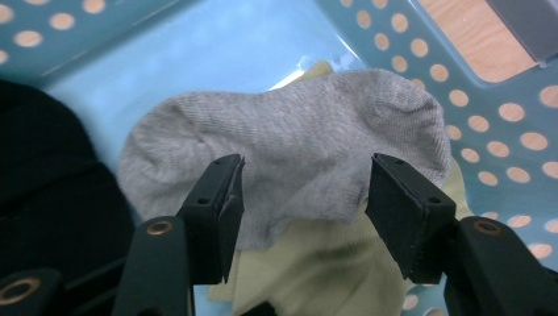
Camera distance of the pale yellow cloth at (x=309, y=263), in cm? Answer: 13.6 cm.
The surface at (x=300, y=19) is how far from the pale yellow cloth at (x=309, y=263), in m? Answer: 0.132 m.
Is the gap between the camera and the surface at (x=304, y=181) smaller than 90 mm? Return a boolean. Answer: False
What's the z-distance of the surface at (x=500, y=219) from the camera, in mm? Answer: 135 mm.
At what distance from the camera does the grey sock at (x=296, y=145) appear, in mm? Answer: 126 mm.
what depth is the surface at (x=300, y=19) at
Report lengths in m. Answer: 0.161 m.
